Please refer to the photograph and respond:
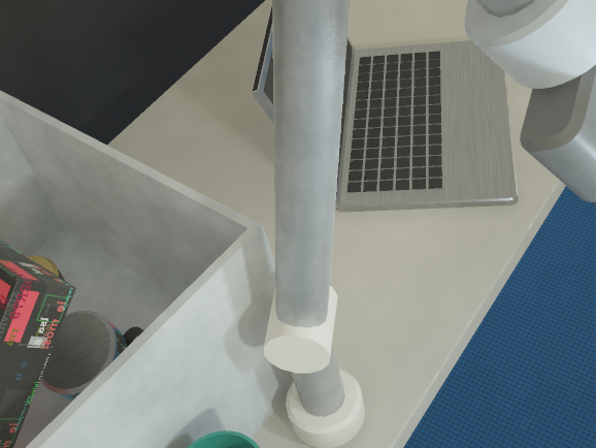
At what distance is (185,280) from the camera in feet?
2.787

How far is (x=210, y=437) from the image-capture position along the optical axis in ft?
2.166

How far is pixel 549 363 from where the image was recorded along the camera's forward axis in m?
1.778

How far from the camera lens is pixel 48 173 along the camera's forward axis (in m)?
0.913

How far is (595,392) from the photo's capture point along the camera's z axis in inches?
67.44

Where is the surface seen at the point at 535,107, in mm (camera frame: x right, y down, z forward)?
(119, -58, 407)

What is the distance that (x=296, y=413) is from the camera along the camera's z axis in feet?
2.454

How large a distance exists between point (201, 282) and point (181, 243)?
16.0 cm

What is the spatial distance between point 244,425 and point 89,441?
7.79 inches

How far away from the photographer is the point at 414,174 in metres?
0.959

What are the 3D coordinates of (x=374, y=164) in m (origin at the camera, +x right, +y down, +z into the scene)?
(0.093, -0.072, 0.983)

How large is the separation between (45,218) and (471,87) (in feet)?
1.842

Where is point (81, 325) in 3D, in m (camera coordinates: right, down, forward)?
(-0.213, 0.100, 0.803)

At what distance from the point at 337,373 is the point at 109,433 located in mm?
208

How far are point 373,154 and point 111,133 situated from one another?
1.602 feet

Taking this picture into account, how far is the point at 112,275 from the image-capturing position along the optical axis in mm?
950

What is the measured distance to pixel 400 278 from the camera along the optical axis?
2.874 ft
